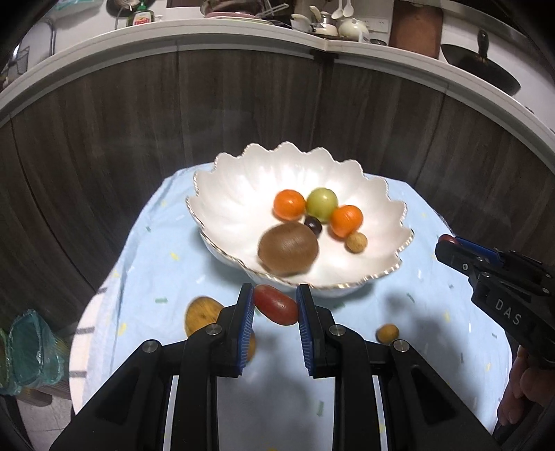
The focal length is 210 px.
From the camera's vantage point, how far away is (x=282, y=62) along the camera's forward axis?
0.430 m

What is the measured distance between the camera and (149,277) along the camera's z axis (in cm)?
21.4

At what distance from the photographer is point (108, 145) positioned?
0.313 metres

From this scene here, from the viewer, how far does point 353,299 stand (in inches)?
8.76

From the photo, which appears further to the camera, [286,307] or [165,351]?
[286,307]

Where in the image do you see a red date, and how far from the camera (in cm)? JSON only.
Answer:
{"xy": [276, 304], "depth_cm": 10.6}

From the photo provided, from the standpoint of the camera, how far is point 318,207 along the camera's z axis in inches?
11.10

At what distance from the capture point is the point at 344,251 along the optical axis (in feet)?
0.873

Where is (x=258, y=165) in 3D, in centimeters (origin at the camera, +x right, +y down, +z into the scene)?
(-2.6, -11.5, 33.7)

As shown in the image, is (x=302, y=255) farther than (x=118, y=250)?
No

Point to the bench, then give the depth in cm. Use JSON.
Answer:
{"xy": [145, 263], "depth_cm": 22.5}

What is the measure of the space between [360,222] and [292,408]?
0.741 feet

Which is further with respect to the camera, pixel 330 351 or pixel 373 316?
pixel 373 316

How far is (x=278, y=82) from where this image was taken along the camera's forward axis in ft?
1.536

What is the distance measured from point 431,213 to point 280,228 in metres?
0.349

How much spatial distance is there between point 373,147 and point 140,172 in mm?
599

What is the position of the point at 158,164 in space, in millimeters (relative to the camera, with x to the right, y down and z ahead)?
(-269, -163, 421)

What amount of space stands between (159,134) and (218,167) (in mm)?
226

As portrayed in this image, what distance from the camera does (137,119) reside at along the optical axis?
1.064ft
